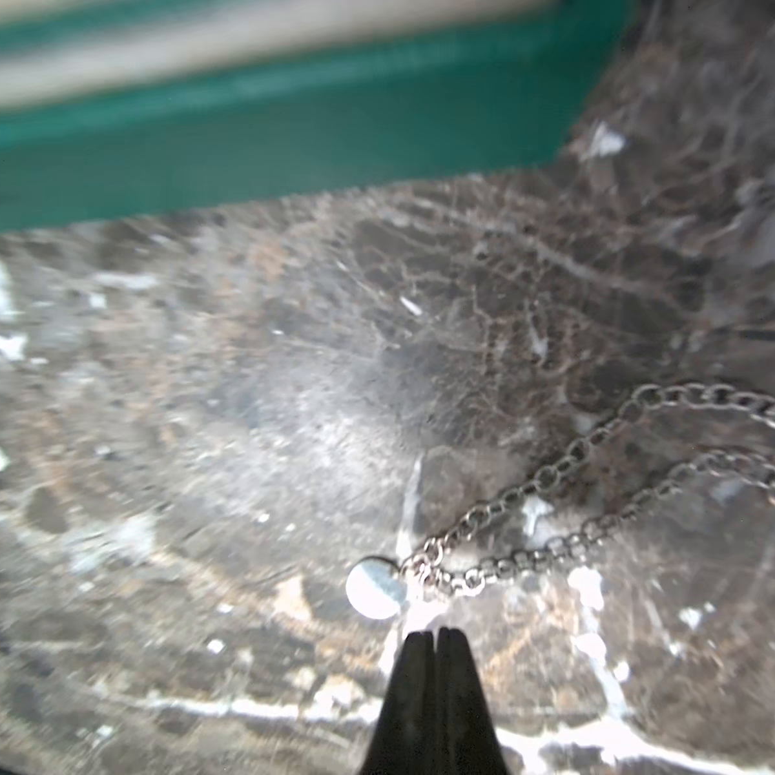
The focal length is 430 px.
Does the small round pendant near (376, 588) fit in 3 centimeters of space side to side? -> Yes.
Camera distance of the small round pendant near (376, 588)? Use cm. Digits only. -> 12.9
